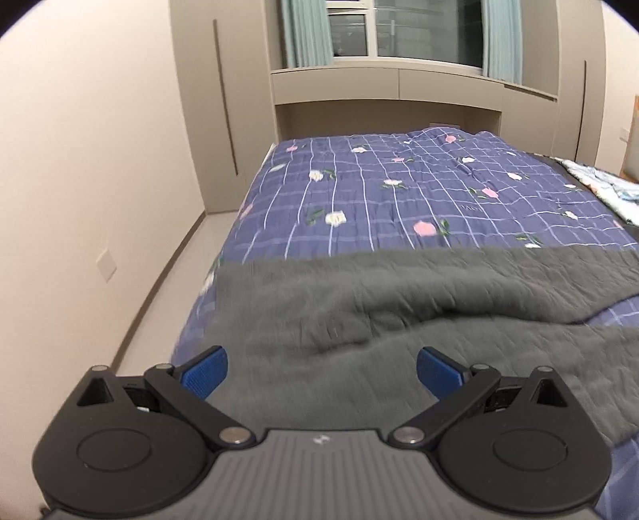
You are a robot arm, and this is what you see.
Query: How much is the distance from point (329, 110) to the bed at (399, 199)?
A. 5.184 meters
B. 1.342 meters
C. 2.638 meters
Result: B. 1.342 meters
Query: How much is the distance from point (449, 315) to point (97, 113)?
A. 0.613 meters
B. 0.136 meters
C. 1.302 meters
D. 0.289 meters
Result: C. 1.302 meters
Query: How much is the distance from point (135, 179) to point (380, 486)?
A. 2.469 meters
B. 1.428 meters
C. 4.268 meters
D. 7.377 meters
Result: B. 1.428 meters
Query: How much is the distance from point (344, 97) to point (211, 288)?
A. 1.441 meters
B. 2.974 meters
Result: A. 1.441 meters
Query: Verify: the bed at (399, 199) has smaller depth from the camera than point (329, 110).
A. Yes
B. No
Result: A. Yes
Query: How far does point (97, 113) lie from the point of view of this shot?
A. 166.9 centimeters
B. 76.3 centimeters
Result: B. 76.3 centimeters
